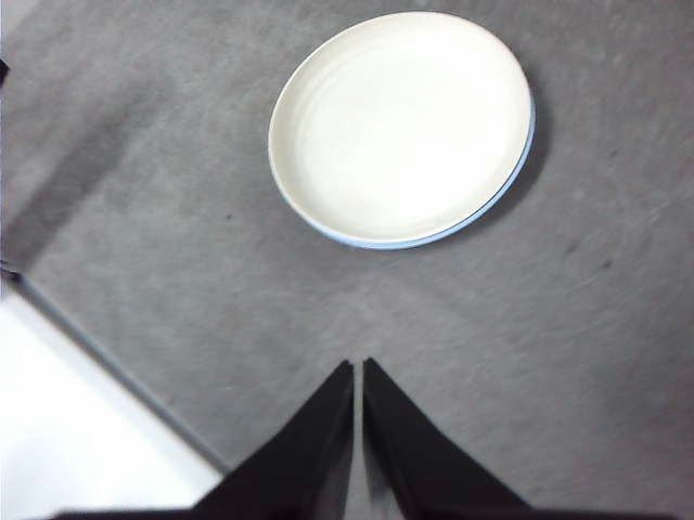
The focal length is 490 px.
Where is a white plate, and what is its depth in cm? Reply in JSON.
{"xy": [402, 124], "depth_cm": 40.6}
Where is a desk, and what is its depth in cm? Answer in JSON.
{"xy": [565, 359], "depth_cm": 31.1}
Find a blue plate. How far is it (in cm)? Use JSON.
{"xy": [492, 200], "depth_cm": 34.1}
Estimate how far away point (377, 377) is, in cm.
10.9
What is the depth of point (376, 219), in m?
0.38
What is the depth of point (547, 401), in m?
0.31
